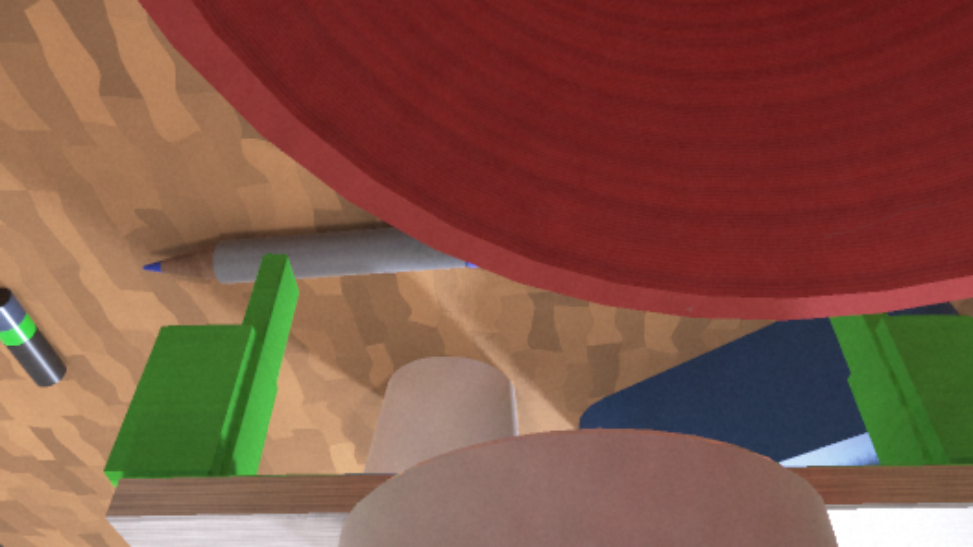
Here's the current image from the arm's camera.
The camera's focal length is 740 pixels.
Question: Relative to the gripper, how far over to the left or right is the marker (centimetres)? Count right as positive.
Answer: -6.6

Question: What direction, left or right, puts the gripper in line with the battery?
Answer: left

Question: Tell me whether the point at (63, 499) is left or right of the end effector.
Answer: left

